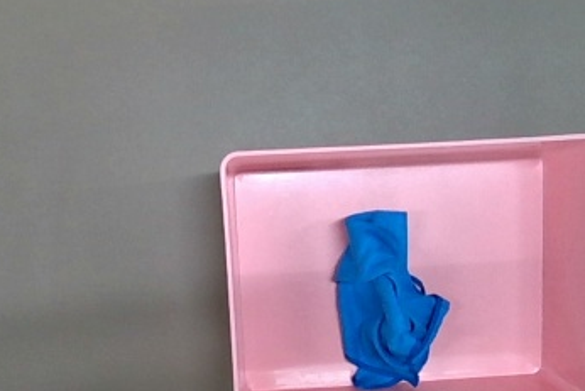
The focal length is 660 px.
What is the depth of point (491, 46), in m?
0.600
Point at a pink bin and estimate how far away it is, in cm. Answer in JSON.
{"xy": [508, 214], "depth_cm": 62.4}
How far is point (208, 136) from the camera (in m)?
0.607
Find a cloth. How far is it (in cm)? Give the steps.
Location: (391, 320)
Opposite edges: (384, 211), (400, 380)
Span in pixels = √((400 − 384)² + (380 − 211)²) = 170 px
Actual span ≈ 15.9 cm
Depth = focal length × actual span / span in pixels = 660 × 15.9 / 170 = 61.7 cm
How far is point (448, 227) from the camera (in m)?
0.626
